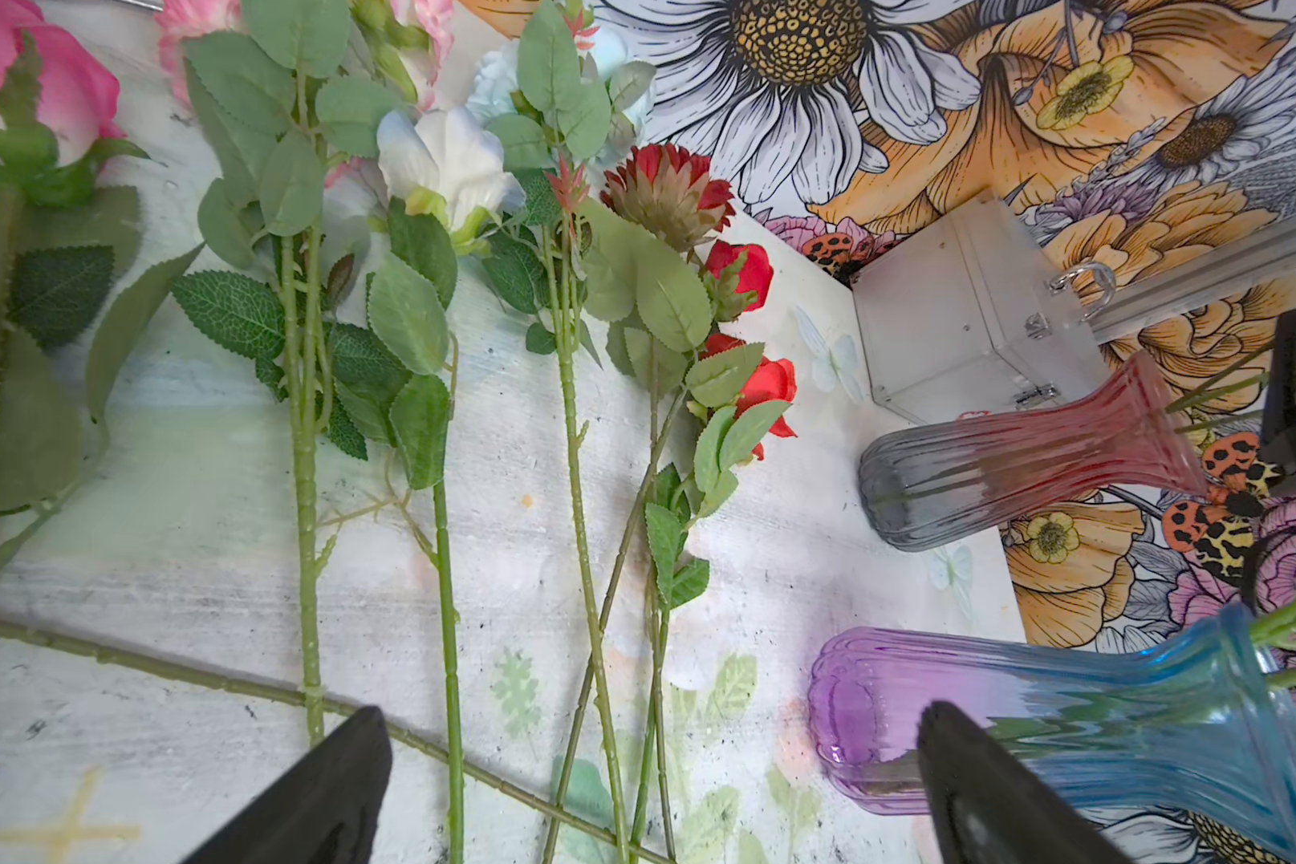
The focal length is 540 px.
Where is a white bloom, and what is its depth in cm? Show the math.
Location: (440, 159)
Endpoints: (408, 204), (479, 126)
Span in the image = sqrt((479 - 408)**2 + (204 - 126)**2) = 105 px
Actual span ~ 4.8 cm
Depth = focal length * actual span / span in the image = 540 * 4.8 / 105 = 24.7 cm
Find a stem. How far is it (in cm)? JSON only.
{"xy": [38, 637], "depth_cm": 15.9}
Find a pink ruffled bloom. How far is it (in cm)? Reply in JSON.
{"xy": [199, 12], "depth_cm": 20.6}
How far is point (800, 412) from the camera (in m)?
0.478
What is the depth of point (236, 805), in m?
0.178
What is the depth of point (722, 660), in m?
0.330
